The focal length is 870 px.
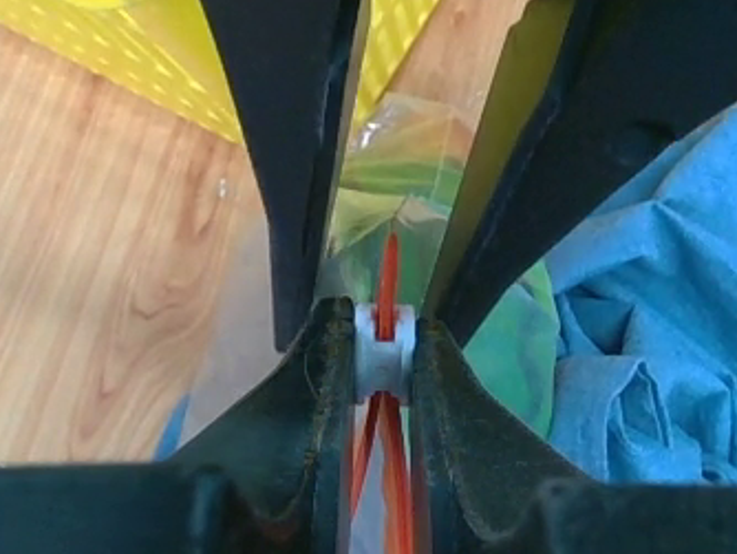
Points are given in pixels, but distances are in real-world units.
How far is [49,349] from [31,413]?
3.0 centimetres

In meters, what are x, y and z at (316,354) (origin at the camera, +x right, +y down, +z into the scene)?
(-0.007, 0.010, 0.120)

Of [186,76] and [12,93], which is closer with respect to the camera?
[186,76]

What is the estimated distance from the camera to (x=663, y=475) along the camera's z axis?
0.248 meters

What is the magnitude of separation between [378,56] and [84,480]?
35.4 centimetres

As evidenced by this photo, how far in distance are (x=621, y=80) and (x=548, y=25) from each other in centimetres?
2.0

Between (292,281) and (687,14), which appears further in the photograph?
(292,281)

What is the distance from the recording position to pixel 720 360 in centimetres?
32.4

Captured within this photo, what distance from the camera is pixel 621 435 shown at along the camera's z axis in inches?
9.84

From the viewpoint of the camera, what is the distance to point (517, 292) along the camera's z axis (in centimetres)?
24.7

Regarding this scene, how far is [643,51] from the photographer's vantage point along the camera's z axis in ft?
0.298

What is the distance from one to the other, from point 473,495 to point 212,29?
6.5 cm

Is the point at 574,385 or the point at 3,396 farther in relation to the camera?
the point at 3,396

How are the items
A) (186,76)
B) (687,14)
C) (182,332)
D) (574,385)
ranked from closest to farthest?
(687,14)
(574,385)
(186,76)
(182,332)

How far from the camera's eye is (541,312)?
25.0cm

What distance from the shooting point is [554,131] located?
0.109 m

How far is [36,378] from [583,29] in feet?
1.221

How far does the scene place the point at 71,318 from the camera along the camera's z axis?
0.419 m

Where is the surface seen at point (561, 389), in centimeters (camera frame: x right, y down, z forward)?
(5.9, 3.4, 26.6)

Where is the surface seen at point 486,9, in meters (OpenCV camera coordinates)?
(0.059, -0.133, 0.420)

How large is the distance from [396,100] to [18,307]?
8.28 inches

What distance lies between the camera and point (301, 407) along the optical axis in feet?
0.325

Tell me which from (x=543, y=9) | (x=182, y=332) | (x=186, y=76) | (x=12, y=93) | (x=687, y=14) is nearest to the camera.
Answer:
(x=687, y=14)
